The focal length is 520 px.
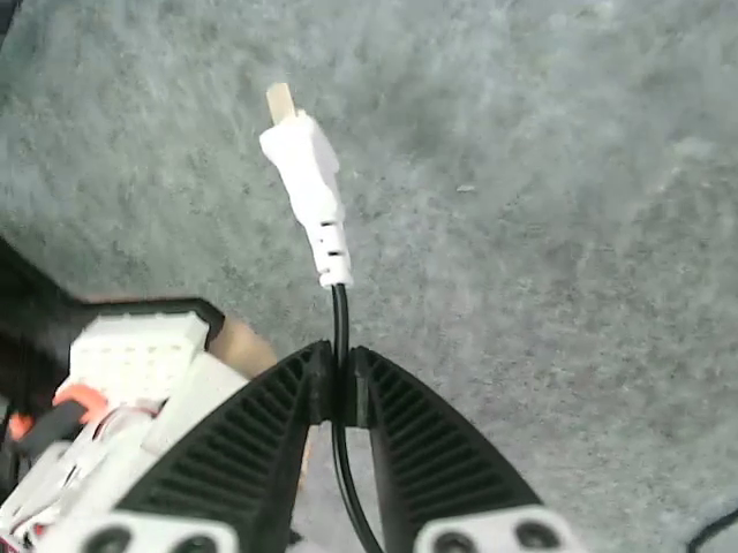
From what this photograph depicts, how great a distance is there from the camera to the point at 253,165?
183 mm

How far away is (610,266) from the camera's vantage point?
18.9 cm

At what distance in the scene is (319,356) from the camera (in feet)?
0.400

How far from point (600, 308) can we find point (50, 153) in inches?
8.31

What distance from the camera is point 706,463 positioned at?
0.801 ft

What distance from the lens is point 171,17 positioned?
15.7 centimetres

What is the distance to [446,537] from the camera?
73 millimetres

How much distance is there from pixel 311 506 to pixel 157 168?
8.21 inches

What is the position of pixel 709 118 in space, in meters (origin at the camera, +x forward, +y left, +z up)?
(0.156, -0.103, 0.046)

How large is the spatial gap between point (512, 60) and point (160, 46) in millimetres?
107

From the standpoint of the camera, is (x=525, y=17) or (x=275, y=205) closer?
(x=525, y=17)

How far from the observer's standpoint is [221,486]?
0.085 metres

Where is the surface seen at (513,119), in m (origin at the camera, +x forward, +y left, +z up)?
(0.163, -0.046, 0.047)

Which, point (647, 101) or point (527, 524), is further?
point (647, 101)

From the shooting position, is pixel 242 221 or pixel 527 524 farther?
pixel 242 221

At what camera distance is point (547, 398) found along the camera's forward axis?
231mm

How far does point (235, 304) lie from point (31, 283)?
0.092m
